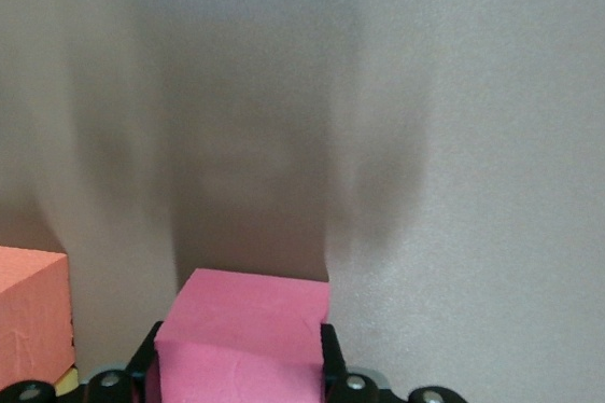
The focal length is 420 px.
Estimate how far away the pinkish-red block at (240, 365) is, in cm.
13.4
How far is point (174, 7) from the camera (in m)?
0.164
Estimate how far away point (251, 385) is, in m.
0.129
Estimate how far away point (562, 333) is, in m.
0.170
